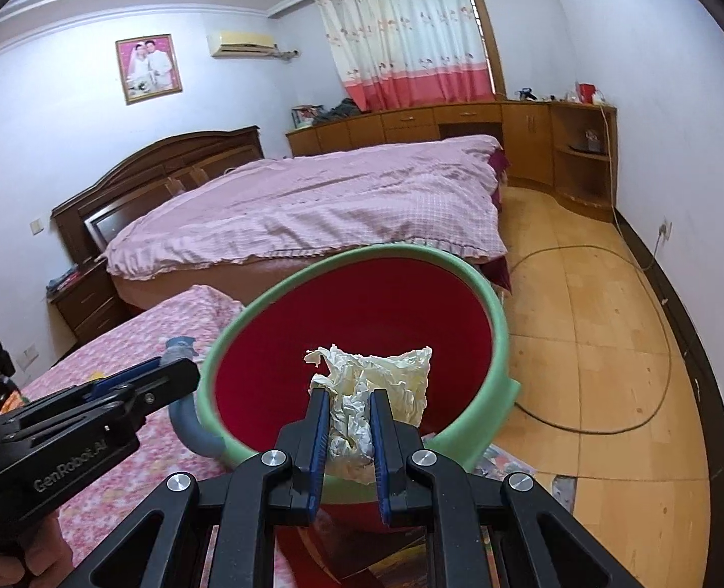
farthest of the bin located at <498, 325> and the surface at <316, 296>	surface at <316, 296>
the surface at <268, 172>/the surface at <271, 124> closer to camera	surface at <268, 172>
